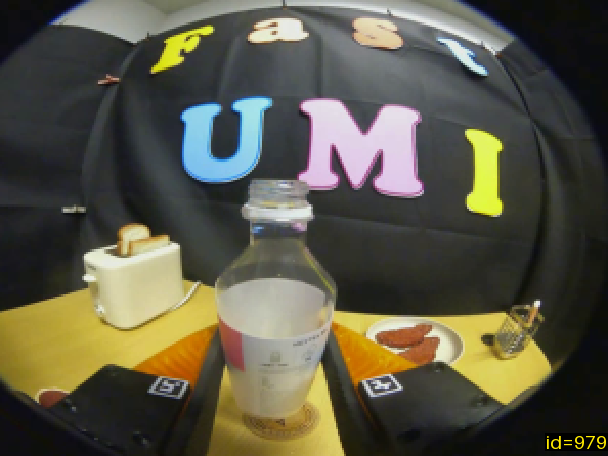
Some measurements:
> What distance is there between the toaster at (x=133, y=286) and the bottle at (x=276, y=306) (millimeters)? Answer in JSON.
{"value_mm": 389}
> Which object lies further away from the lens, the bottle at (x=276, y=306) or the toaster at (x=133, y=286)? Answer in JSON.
{"value": "toaster"}
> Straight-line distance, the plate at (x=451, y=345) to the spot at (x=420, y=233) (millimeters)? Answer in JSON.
{"value_mm": 344}
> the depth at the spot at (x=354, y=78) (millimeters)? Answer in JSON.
{"value_mm": 561}
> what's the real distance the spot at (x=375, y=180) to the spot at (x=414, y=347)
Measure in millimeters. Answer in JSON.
{"value_mm": 455}
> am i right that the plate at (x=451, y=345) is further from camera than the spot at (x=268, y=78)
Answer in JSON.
{"value": false}
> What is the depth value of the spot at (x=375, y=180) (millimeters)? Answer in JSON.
{"value_mm": 579}
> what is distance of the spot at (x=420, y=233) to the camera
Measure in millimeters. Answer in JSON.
{"value_mm": 572}
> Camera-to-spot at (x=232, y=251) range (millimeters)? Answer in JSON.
{"value_mm": 652}
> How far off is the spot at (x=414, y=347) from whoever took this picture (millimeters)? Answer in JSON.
{"value_mm": 346}
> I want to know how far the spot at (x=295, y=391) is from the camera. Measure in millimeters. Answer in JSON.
{"value_mm": 106}
